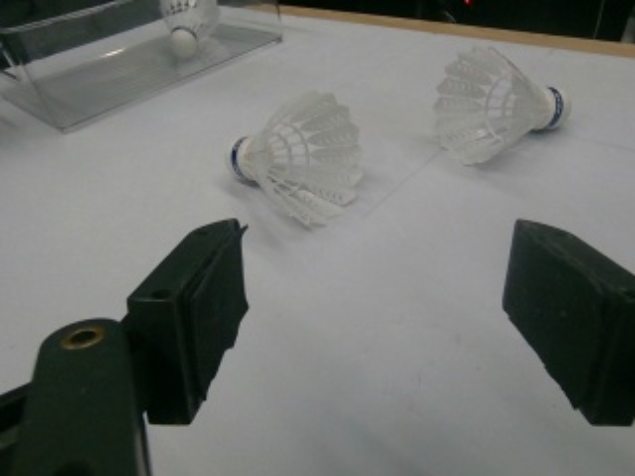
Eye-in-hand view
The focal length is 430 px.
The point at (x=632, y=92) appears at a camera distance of 28.8 centimetres.
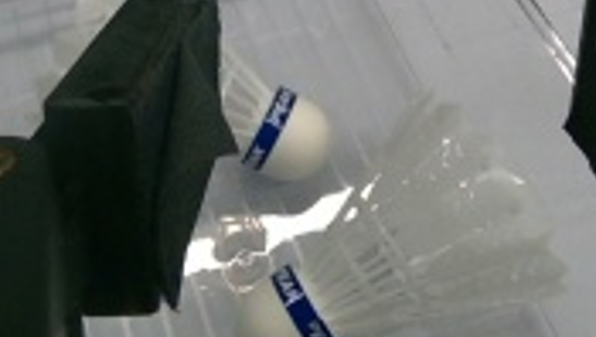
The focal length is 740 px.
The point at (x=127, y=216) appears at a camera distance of 8.3 centimetres.
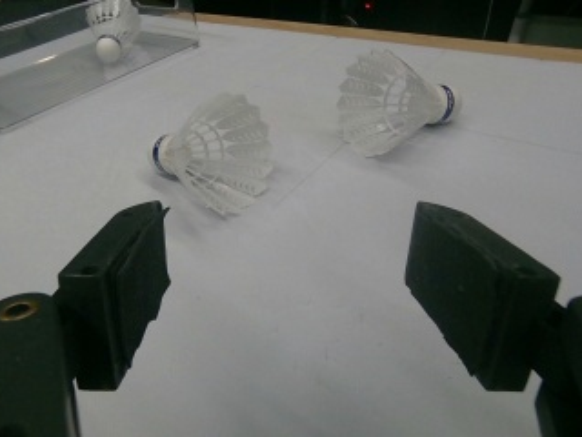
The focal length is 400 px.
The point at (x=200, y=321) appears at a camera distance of 16.6 centimetres.
